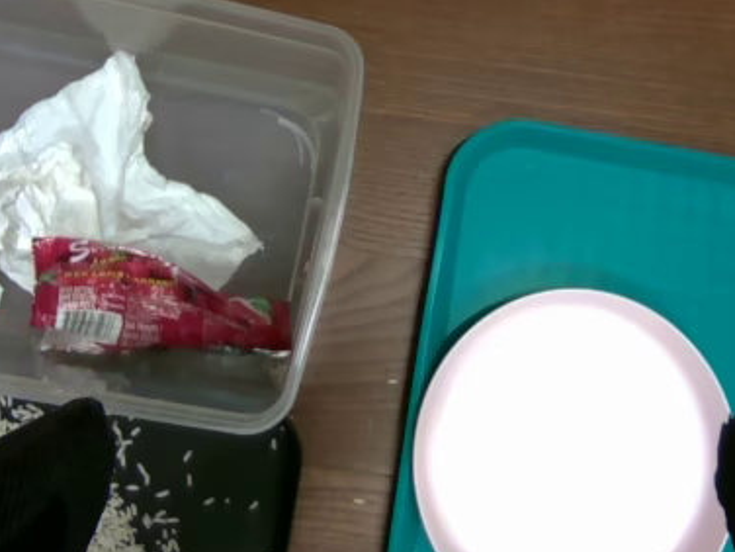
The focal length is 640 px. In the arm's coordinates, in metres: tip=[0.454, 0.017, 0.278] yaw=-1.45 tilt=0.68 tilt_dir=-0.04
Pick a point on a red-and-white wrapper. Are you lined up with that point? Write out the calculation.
Red-and-white wrapper: pixel (118, 302)
Where the gripper would land if lowered vertically: (354, 368)
Offset right in the picture ≈ -0.124 m
Offset up in the picture ≈ 0.033 m
Picture right, in the arm's axes = (cos(yaw), sin(yaw)) = (cos(-1.45), sin(-1.45)) = (0.121, -0.993)
Picture up, in the arm's axes = (-sin(yaw), cos(yaw)) = (0.993, 0.121)
Move = offset right × picture right + offset up × picture up = -0.124 × (0.121, -0.993) + 0.033 × (0.993, 0.121) = (0.018, 0.127) m
Target = tip + move = (0.454, 0.017) + (0.018, 0.127) = (0.472, 0.144) m
Distance to move = √(0.018² + 0.127²) = 0.128 m
Lined up (within 0.02 m)? 0.128 ≥ 0.02, so no
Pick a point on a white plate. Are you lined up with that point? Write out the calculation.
White plate: pixel (575, 406)
Where the gripper would land if lowered vertically: (354, 368)
Offset right in the picture ≈ 0.130 m
Offset up in the picture ≈ -0.022 m
Picture right, in the arm's axes = (cos(yaw), sin(yaw)) = (cos(-1.45), sin(-1.45)) = (0.121, -0.993)
Picture up, in the arm's axes = (-sin(yaw), cos(yaw)) = (0.993, 0.121)
Move = offset right × picture right + offset up × picture up = 0.130 × (0.121, -0.993) + (-0.022) × (0.993, 0.121) = (-0.006, -0.132) m
Target = tip + move = (0.454, 0.017) + (-0.006, -0.132) = (0.448, -0.115) m
Distance to move = √((-0.006)² + (-0.132)²) = 0.132 m
Lined up (within 0.02 m)? 0.132 ≥ 0.02, so no
